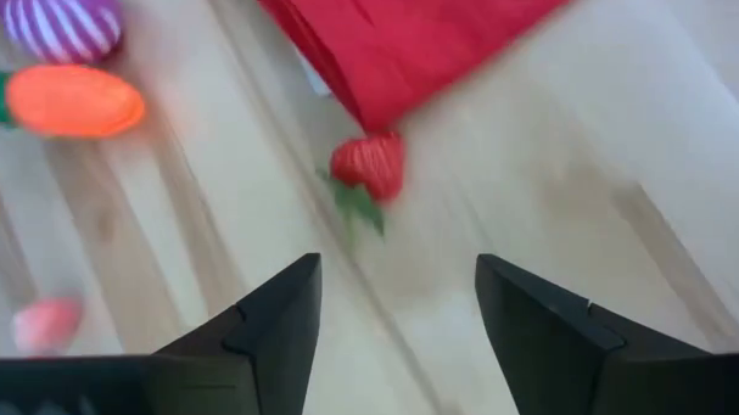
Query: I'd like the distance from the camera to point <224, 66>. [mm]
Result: Around 209 millimeters
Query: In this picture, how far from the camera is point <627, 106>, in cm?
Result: Around 15.7 centimeters
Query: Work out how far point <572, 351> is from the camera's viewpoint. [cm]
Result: Around 6.7 centimeters
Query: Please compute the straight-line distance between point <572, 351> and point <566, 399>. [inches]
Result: Around 0.4 inches
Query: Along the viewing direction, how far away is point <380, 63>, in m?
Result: Around 0.167 meters
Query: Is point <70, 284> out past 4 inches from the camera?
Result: Yep
